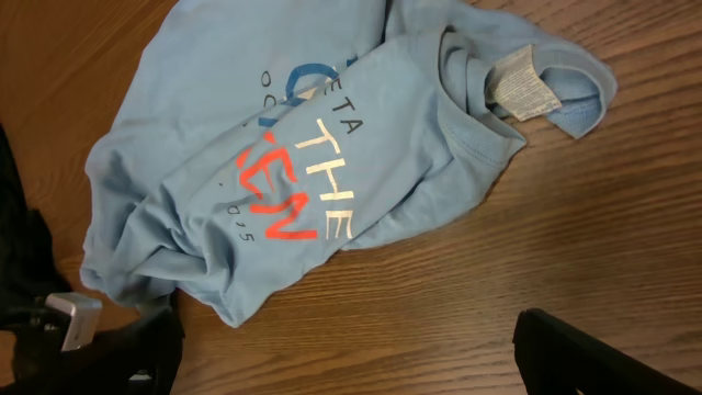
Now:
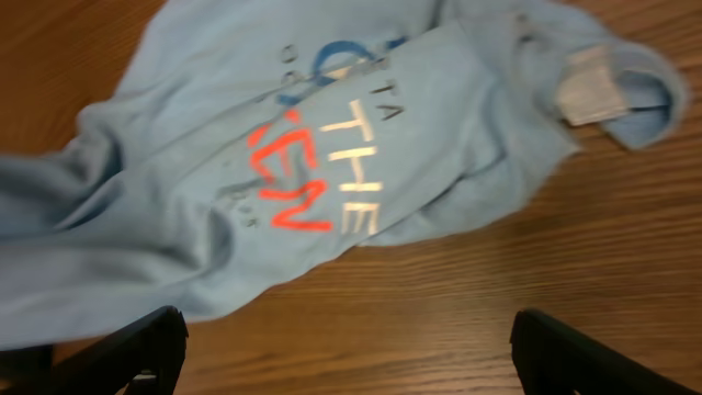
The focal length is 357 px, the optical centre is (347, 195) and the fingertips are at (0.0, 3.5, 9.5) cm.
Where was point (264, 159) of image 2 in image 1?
[252, 178]
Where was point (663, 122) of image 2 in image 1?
[598, 110]
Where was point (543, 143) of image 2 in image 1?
[483, 142]
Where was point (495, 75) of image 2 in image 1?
[433, 84]
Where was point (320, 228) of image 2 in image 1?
[307, 237]
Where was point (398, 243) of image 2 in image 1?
[376, 244]
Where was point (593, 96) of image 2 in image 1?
[528, 92]
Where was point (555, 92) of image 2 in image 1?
[492, 94]
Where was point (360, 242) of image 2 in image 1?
[342, 246]
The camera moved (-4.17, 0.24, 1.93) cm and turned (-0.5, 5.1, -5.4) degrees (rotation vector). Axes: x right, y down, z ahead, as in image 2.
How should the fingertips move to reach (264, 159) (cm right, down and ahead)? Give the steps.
Match in image 1: (252, 178)
Lens distortion: small
Without the rotation = (252, 178) rotated by (0.5, -5.1, 5.4) degrees = (219, 164)
Shift in x = 219 − 264 = -45 px
Pixels from centre = 219 − 347 = -128 px
Depth = (focal length × move right − pixels from centre × move ahead) / shift = (357 × (-4.17) − (-128) × 1.93) / (-45) = (-1488.69 − (-247.04)) / (-45) = -1241.65 / (-45) = 27.6 cm
Right of the camera = (x − centre x) × depth / focal length = (264 − 347) × 27.6 / 357 = -6.4 cm
Down from the camera = (y − centre y) × depth / focal length = (159 − 195) × 27.6 / 357 = -2.8 cm
Offset = (right, down, depth) − fingertips = (-6.4, -2.8, 27.6) − (0.0, 3.5, 9.5) = (-6.4, -6.3, 18.1) cm
Would the fingertips close on that exact spot? no
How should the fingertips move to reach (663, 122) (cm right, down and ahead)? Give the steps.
Match in image 1: (598, 110)
Lens distortion: small
Without the rotation = (598, 110) rotated by (0.5, -5.1, 5.4) degrees = (560, 133)
Shift in x = 560 − 663 = -103 px
Pixels from centre = 560 − 347 = 213 px
Depth = (focal length × move right − pixels from centre × move ahead) / shift = (357 × (-4.17) − 213 × 1.93) / (-103) = (-1488.69 − 411.09) / (-103) = -1899.78 / (-103) = 18.4 cm
Right of the camera ≈ 16.5 cm
Down from the camera ≈ -3.8 cm
Offset = (right, down, depth) − fingertips = (16.5, -3.8, 18.4) − (0.0, 3.5, 9.5) = (16.5, -7.3, 8.9) cm
Would the fingertips close on that exact spot? no
